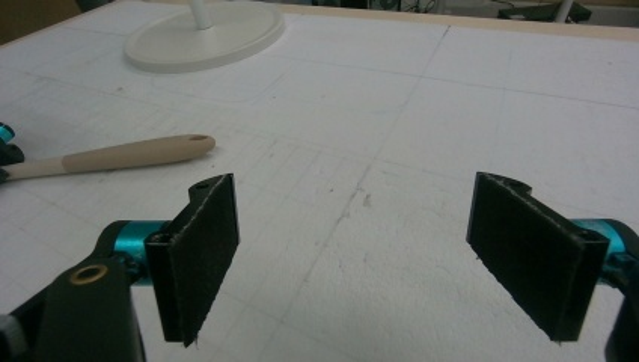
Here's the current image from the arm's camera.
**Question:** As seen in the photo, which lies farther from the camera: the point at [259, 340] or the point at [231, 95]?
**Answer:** The point at [231, 95].

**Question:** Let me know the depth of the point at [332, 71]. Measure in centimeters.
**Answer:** Roughly 33.3 cm.

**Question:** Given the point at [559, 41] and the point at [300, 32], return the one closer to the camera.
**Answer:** The point at [559, 41].

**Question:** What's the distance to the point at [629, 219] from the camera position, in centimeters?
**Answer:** Roughly 17.9 cm.

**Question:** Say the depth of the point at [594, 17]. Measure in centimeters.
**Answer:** Roughly 180.4 cm.

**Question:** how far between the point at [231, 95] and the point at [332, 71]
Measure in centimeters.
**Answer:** Roughly 10.4 cm.

